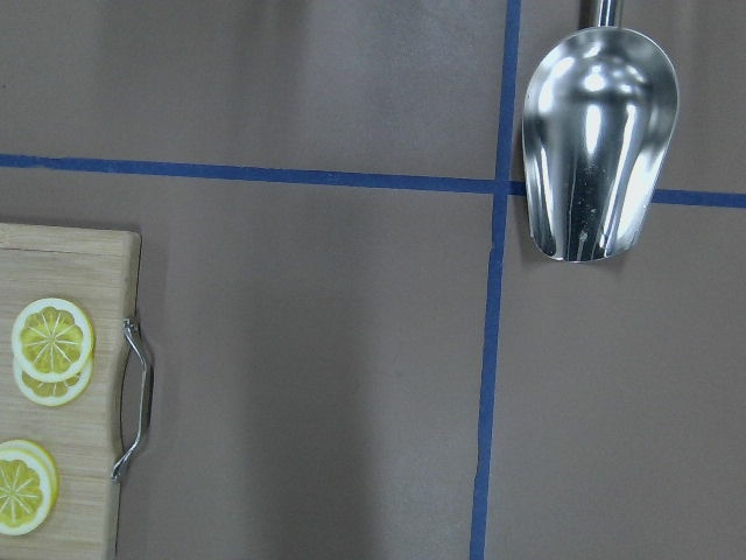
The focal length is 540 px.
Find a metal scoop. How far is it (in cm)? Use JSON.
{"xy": [602, 98], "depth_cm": 35.0}
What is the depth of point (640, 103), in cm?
34.5
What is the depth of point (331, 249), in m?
0.393
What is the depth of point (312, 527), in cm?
38.7
